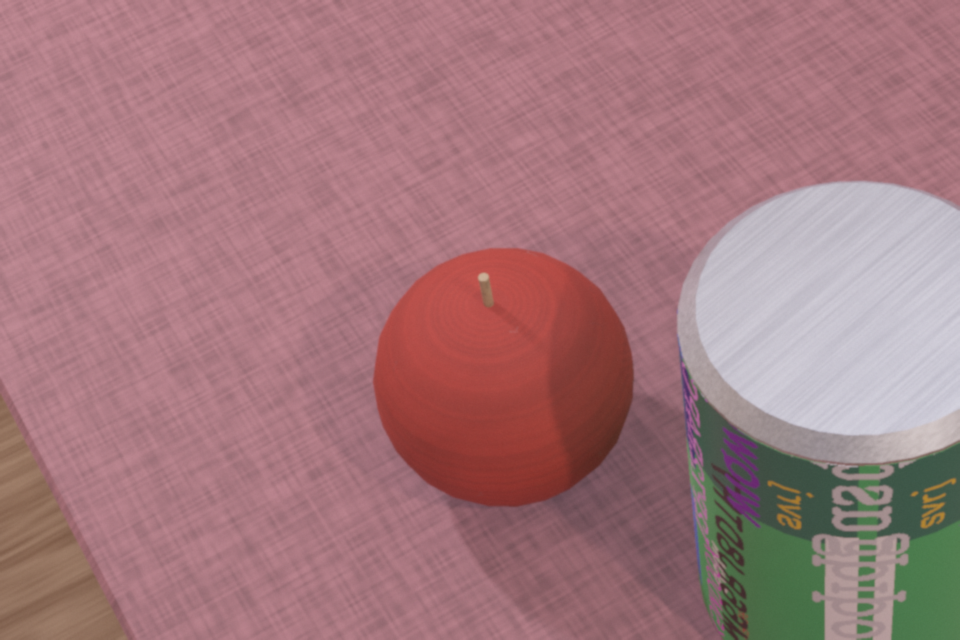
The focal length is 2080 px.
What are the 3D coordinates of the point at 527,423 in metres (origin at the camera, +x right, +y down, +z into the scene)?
(0.011, 0.025, 0.497)

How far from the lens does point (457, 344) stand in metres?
0.50

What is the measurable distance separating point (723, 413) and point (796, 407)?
0.050 feet

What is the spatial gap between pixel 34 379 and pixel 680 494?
187mm

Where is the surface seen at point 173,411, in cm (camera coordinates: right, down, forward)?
(-8.5, 2.5, 57.3)

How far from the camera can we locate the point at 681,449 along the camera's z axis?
1.786ft

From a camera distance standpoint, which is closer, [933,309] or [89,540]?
[933,309]

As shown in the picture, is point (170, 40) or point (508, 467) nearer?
point (508, 467)

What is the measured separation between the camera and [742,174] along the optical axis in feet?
1.97

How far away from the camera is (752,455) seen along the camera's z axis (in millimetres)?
422

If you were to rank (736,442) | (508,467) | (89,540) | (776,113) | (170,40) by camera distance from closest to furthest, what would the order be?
(736,442) → (508,467) → (89,540) → (776,113) → (170,40)

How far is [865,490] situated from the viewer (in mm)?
417

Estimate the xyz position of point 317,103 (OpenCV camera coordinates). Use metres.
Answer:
(-0.050, -0.067, 0.639)

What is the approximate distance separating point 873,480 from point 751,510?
3.4 centimetres

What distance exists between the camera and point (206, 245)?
0.61m

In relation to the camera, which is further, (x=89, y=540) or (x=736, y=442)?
(x=89, y=540)

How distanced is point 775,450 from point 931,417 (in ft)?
0.10

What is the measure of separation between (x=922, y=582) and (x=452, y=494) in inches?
4.93

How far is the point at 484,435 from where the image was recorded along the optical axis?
0.50 m

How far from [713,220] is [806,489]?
0.18 m

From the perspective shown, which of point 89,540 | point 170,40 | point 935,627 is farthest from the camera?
point 170,40

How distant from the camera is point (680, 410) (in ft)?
1.81

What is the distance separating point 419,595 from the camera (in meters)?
0.53
